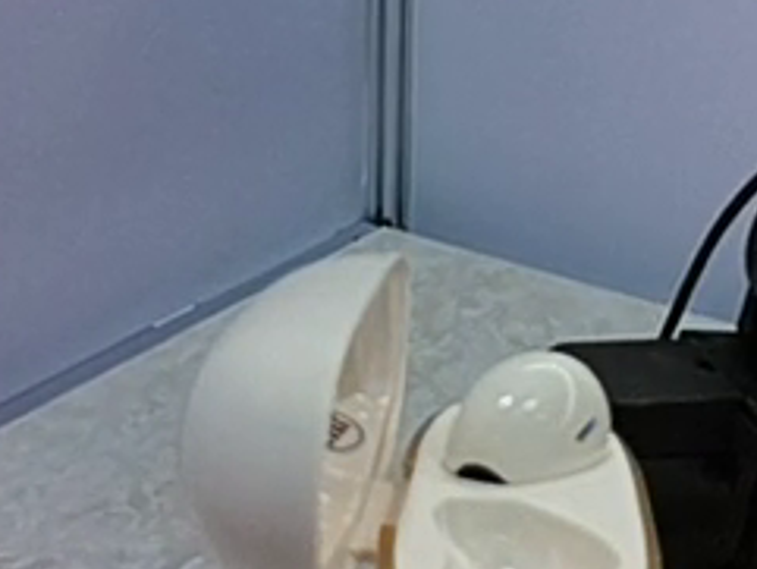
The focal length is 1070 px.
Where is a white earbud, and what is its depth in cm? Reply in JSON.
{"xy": [538, 407], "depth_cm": 9.3}
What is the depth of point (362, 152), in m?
1.007
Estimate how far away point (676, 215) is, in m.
0.898
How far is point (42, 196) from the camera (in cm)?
68.2
